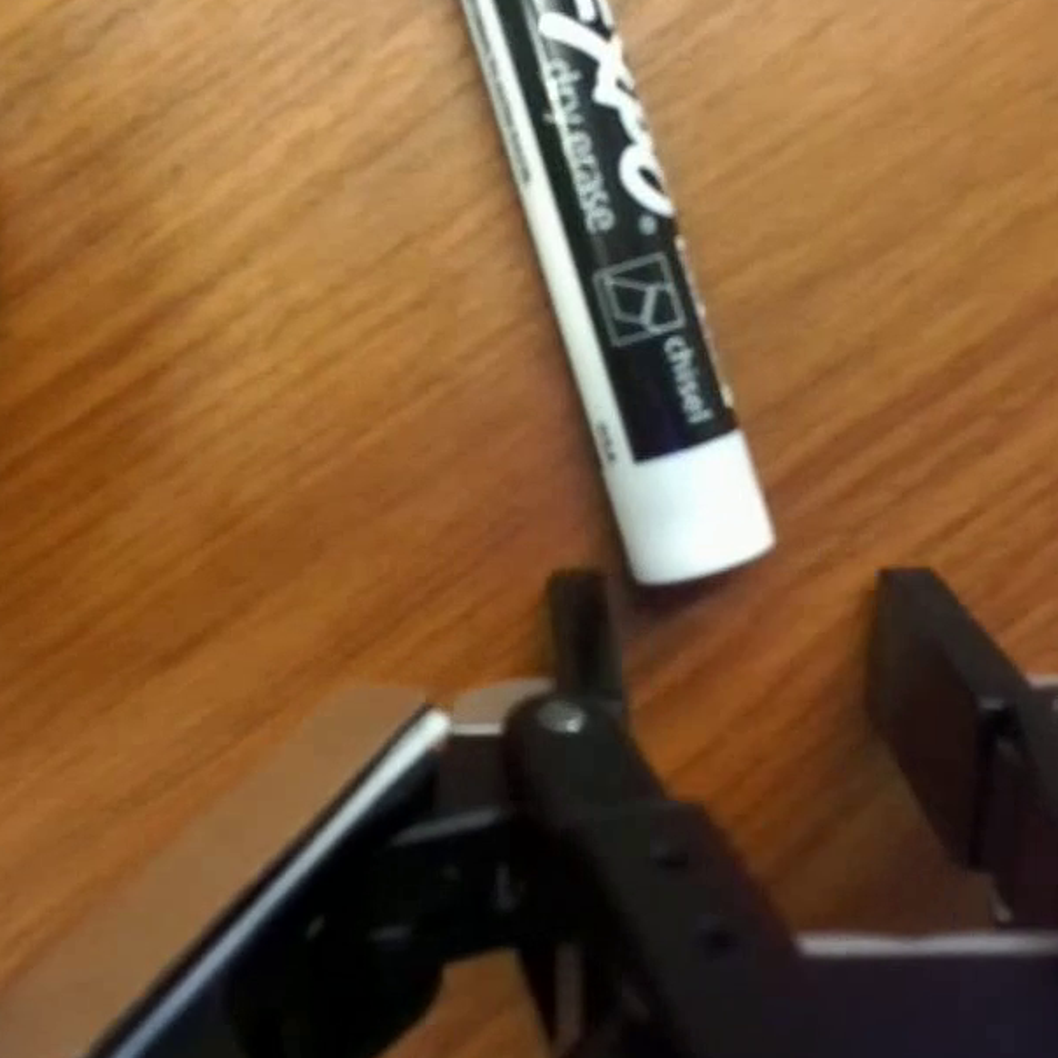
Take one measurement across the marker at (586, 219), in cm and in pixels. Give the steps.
Real size ≈ 1.8 cm
Opposite edges: (532, 236), (670, 195)
Size in pixels = sqrt((670 - 532)^2 + (236 - 195)^2) = 144 px
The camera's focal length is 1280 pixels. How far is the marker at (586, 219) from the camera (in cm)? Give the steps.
Depth = focal length * real size / size in pixels = 1280 * 1.8 / 144 = 16.0 cm
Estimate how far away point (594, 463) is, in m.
0.173
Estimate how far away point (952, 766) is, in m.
0.120
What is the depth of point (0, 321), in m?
0.168
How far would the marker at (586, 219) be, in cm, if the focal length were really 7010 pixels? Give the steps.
Depth = focal length * real size / size in pixels = 7010 * 1.8 / 144 = 87.6 cm
